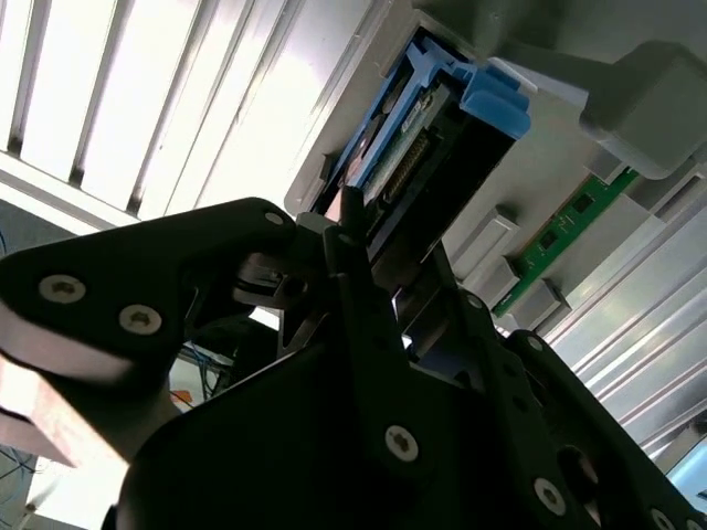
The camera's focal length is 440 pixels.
More than 500 mm between the camera and pixel <521, 208>? Answer in JSON.

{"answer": false}

Tell me if pixel <172, 292> is farther away than pixel <668, 299>. Answer in JSON.

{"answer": false}

distance camera pixel <158, 392>
Report lengths in millimeters. Roughly is fine. Answer in JSON.

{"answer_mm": 70}

What distance is pixel <305, 457> from the camera at? Report lengths in millimeters. Roughly is fine. Answer in JSON.

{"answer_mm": 66}

